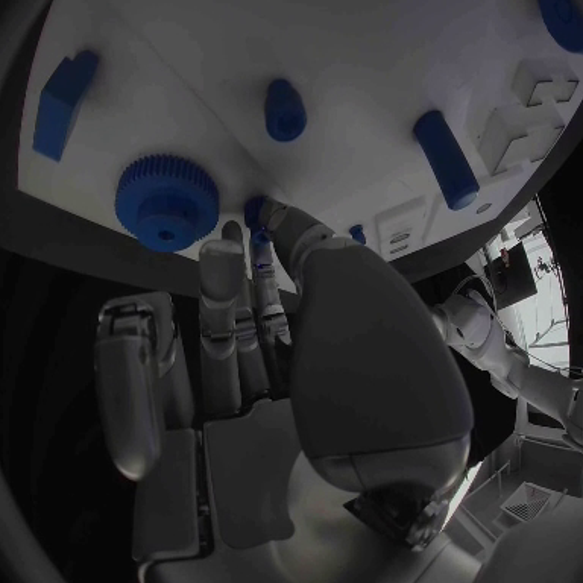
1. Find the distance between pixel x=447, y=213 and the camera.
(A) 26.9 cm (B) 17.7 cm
B
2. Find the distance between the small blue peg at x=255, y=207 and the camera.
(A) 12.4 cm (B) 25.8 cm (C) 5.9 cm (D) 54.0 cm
A
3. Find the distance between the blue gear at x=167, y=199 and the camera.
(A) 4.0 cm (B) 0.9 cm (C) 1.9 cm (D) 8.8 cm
D
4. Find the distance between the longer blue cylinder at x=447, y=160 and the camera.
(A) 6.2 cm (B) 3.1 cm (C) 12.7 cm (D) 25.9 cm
A
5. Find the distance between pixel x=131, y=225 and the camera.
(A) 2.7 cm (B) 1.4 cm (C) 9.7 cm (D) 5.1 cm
C
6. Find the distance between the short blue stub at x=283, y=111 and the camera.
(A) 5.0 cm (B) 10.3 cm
A
